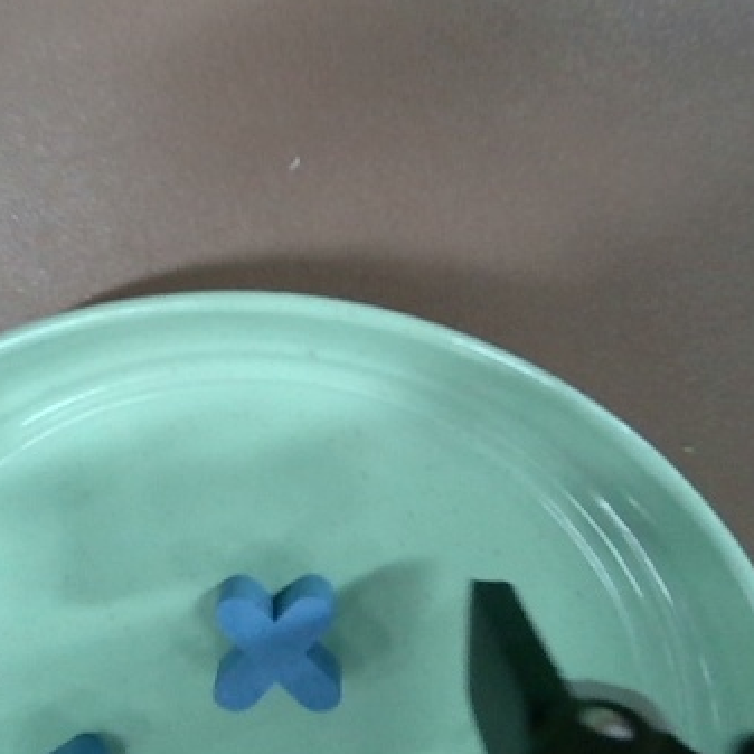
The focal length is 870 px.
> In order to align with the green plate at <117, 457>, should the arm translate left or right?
left
